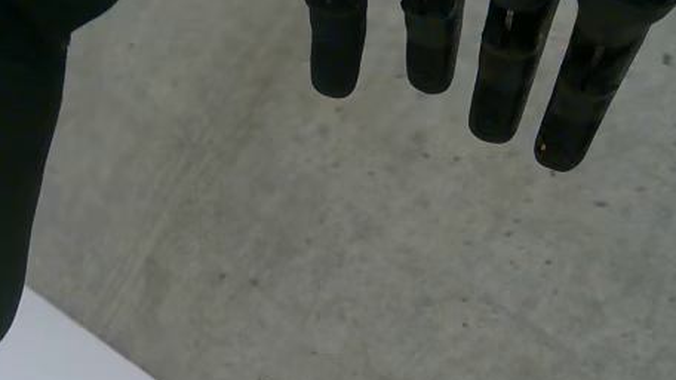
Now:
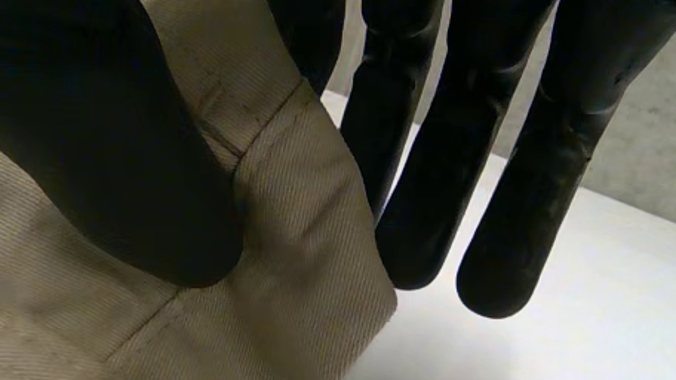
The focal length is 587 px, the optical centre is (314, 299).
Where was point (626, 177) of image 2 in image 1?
out of view
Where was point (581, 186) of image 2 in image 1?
out of view
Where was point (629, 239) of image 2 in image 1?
out of view
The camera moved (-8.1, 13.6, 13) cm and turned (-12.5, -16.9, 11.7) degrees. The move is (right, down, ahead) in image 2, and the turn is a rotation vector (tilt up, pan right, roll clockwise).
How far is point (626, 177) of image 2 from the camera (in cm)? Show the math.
Match in image 1: out of view, so can't triangulate
Depth by eye ≈ 55.1 cm
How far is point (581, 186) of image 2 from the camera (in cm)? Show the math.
Match in image 1: out of view, so can't triangulate
Depth by eye ≈ 56.8 cm
